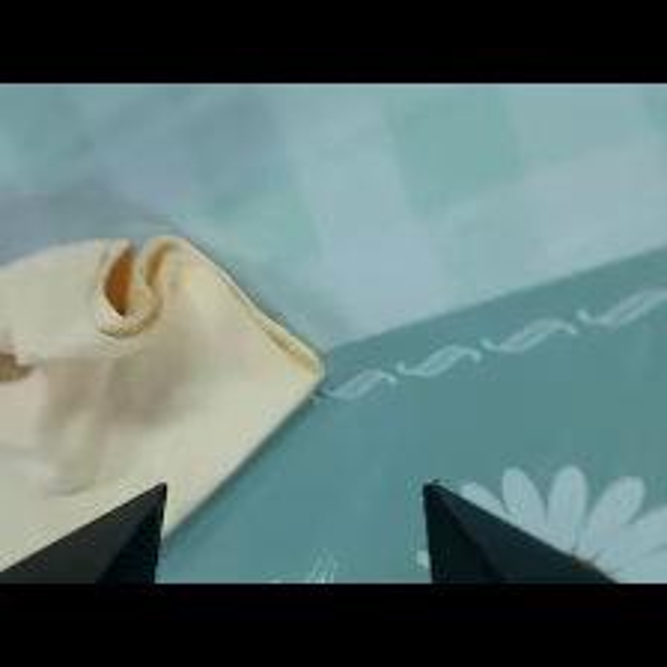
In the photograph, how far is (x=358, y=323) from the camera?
296mm

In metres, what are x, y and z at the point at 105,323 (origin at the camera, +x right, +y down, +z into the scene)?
(-0.087, -0.022, 0.322)

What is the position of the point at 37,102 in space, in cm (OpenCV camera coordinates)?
(-11.5, -12.2, 31.2)

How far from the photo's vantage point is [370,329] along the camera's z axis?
295mm

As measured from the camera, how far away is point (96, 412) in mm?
362

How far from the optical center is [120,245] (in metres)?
0.316

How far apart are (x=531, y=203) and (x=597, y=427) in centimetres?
9.3

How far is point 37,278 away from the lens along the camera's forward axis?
13.42 inches

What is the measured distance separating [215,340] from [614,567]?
200 millimetres

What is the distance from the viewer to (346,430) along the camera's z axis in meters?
0.316

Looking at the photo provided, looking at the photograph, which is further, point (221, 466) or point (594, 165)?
point (221, 466)

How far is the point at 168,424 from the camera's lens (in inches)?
13.80

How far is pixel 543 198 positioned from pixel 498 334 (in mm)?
55

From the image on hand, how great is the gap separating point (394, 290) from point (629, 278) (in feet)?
0.289

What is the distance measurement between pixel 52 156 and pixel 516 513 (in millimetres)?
266

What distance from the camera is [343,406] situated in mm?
312

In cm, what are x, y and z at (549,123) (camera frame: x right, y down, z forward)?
(9.4, -9.0, 24.8)

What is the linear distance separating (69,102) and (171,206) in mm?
64

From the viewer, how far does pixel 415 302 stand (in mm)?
285
